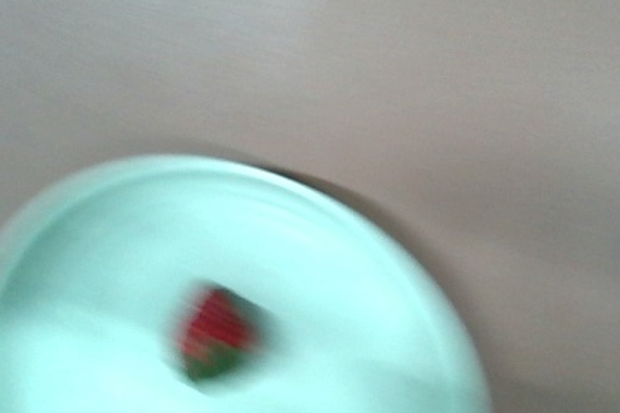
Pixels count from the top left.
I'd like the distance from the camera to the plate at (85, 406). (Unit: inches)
It's about 9.8 inches away.
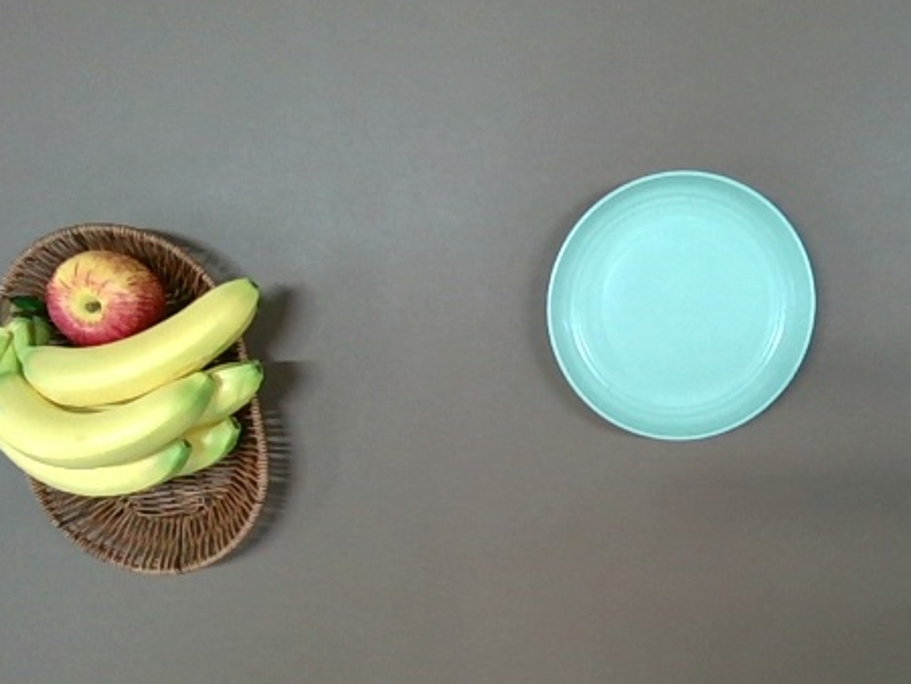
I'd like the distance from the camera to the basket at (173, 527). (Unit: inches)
It's about 25.8 inches away.
